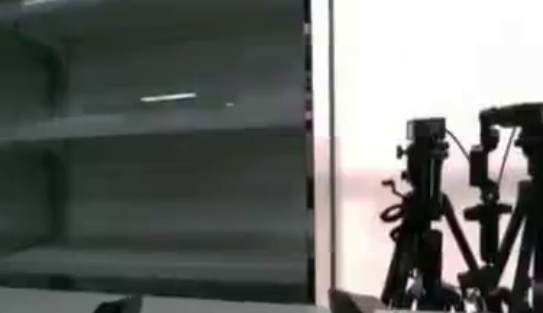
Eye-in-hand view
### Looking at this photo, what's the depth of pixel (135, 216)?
155 centimetres.

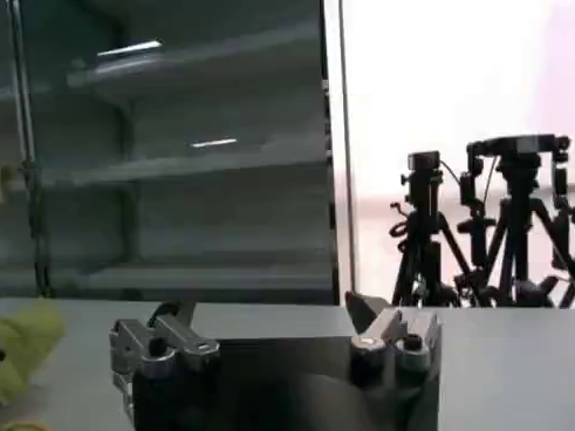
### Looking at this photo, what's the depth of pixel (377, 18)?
150 centimetres.

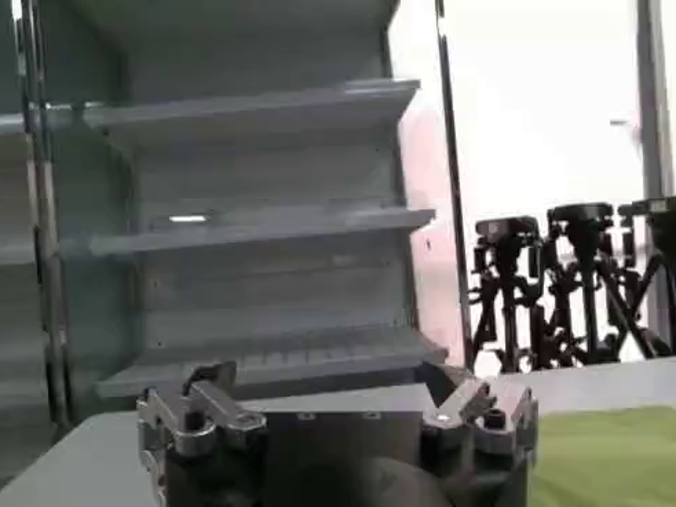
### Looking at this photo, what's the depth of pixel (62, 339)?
99 centimetres.

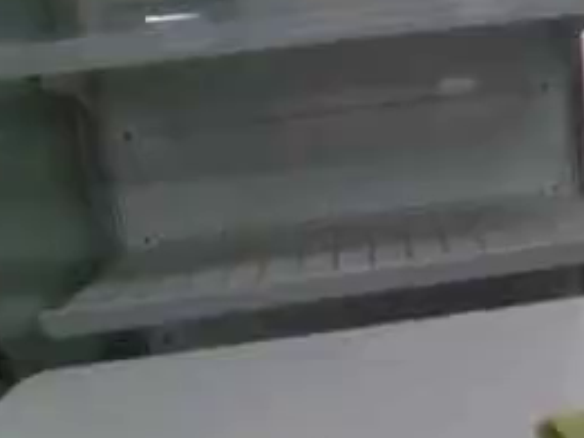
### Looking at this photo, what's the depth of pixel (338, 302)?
141 centimetres.

